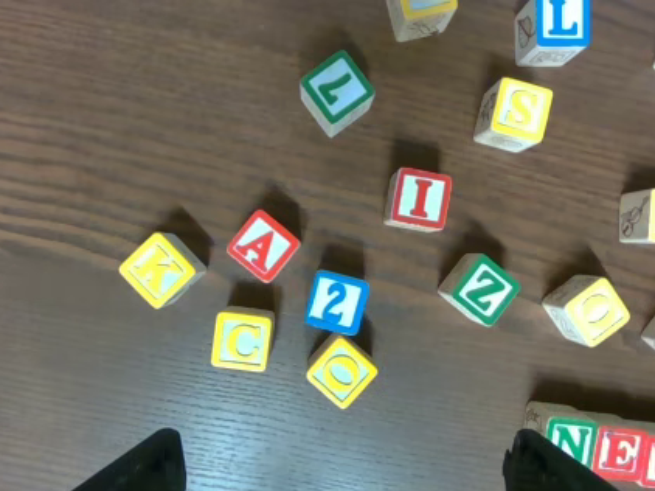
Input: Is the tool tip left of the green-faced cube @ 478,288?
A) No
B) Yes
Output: B
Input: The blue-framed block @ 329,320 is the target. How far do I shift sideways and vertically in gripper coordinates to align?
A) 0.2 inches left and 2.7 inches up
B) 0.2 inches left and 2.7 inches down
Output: B
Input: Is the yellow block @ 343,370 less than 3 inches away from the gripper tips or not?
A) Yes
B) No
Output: B
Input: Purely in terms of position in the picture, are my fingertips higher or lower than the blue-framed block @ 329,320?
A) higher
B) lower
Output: B
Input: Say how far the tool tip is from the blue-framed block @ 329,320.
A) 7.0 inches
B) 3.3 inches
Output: A
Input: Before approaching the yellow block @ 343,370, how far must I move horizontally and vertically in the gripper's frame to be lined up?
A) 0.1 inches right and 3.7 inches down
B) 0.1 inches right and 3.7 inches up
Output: A
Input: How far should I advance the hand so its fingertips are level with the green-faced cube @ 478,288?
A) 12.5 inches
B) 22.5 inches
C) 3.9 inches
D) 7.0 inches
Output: D
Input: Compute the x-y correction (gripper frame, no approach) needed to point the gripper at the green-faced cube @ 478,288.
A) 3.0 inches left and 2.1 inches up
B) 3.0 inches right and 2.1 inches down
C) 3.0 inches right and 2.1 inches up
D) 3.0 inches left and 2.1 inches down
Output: B
